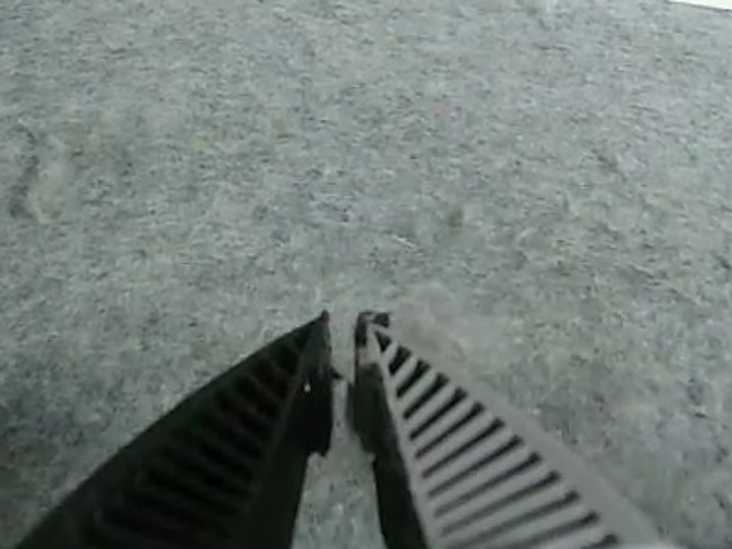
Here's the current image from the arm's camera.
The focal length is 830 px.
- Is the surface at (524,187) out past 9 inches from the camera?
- yep
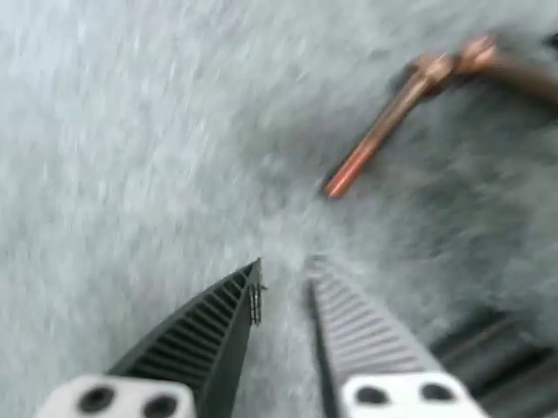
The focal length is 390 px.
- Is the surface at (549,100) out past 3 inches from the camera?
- yep
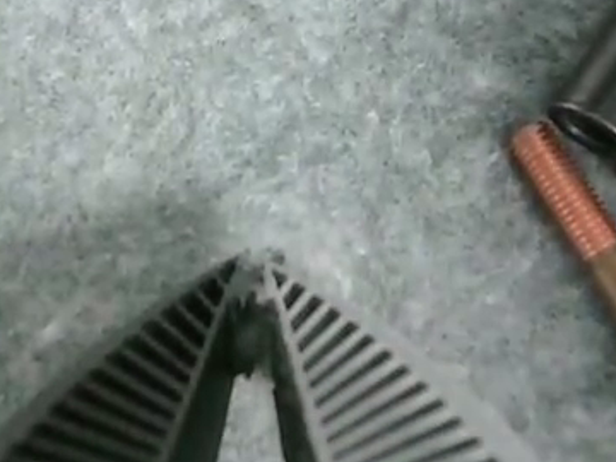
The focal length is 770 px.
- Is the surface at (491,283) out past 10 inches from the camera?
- nope
